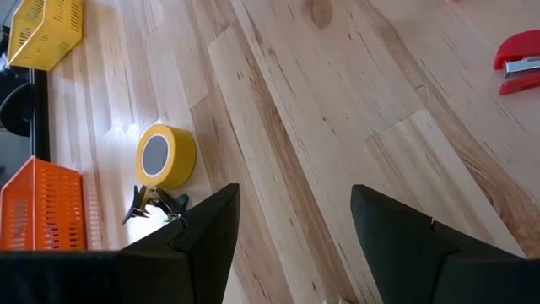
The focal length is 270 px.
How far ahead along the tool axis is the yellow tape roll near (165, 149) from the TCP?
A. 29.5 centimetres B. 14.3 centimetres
B
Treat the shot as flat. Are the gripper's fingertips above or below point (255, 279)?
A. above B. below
A
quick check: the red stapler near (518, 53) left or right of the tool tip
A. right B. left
A
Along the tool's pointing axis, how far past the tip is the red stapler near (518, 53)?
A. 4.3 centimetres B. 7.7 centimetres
A
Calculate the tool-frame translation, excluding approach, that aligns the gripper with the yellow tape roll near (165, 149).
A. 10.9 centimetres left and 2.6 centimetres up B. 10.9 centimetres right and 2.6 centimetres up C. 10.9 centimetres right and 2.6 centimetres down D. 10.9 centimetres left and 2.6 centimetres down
D
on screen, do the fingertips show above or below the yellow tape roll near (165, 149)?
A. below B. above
A
